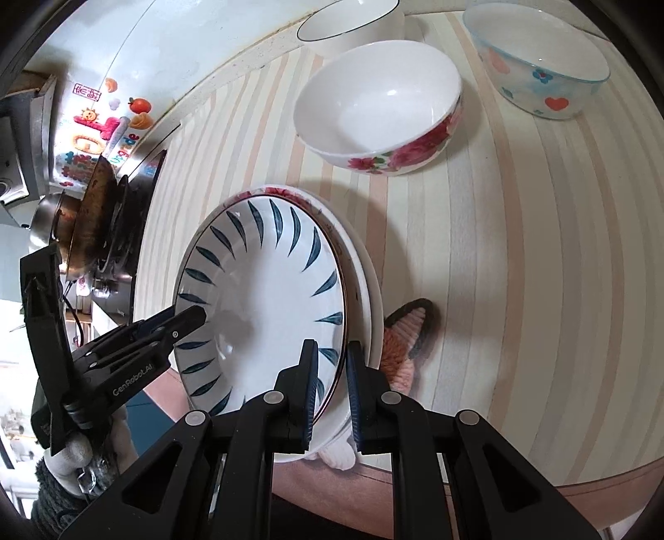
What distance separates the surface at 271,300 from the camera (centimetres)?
approximately 16.9 centimetres

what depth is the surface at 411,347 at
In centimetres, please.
approximately 14.5 centimetres

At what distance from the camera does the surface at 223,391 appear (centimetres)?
approximately 17.4 centimetres

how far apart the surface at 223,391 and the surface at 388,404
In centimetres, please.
approximately 15.1 centimetres

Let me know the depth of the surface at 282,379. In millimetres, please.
approximately 89 millimetres

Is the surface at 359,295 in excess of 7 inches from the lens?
no

